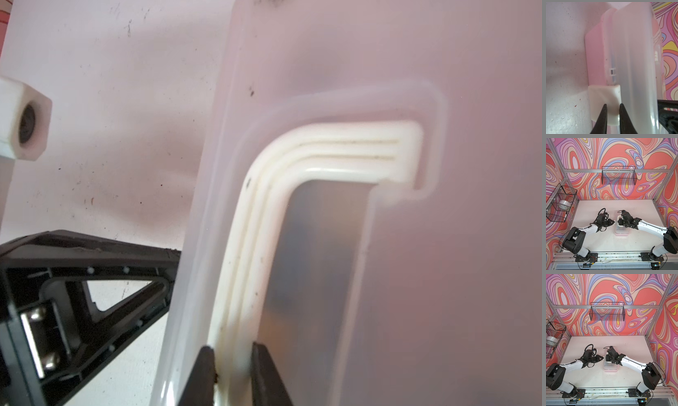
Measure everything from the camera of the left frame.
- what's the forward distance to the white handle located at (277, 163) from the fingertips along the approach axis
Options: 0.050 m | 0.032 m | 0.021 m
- 0.032 m
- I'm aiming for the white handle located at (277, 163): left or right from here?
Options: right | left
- right
